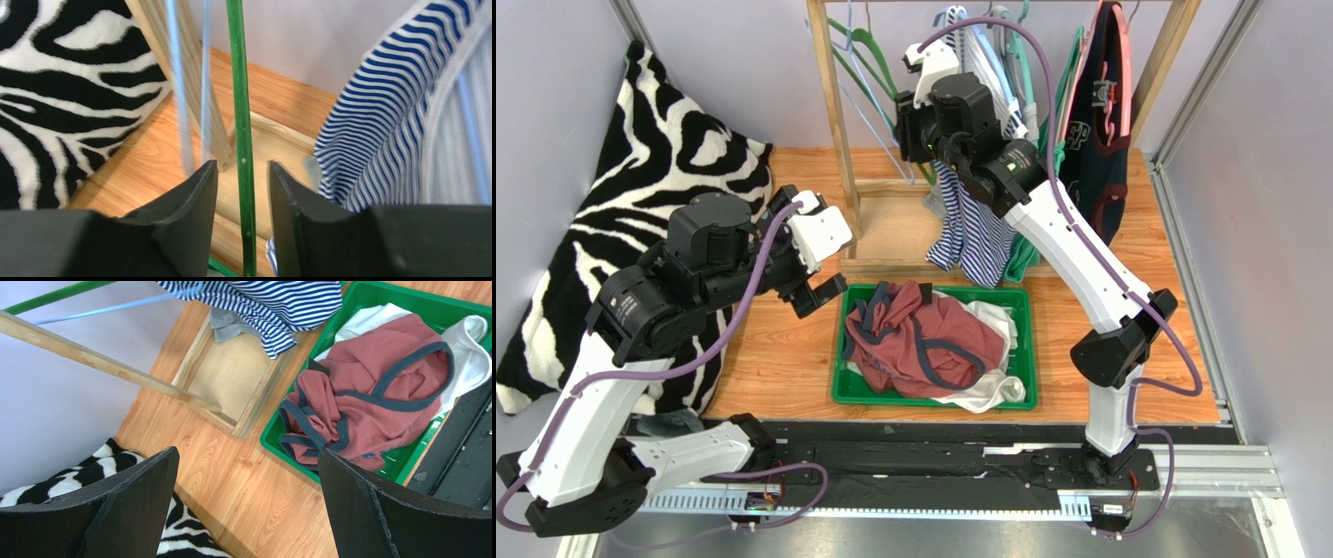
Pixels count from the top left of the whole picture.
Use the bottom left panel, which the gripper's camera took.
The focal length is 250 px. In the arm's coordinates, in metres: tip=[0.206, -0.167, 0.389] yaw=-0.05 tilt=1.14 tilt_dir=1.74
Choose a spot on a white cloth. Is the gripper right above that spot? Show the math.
White cloth: pixel (471, 344)
Where the gripper would land: (333, 470)
Error right in the picture ≈ 0.213 m
Error up in the picture ≈ 0.179 m
Picture right, in the arm's axes = (cos(yaw), sin(yaw)) = (cos(-0.05), sin(-0.05)) = (0.999, -0.050)
Picture up, in the arm's axes = (-sin(yaw), cos(yaw)) = (0.050, 0.999)
Move = error right × picture right + error up × picture up = 0.213 × (0.999, -0.050) + 0.179 × (0.050, 0.999) = (0.222, 0.168) m
Goal = tip + move = (0.206, -0.167) + (0.222, 0.168) = (0.428, 0.001) m
Length of the move = √(0.222² + 0.168²) = 0.278 m
Lined up (within 0.02 m)? 0.278 ≥ 0.02, so no
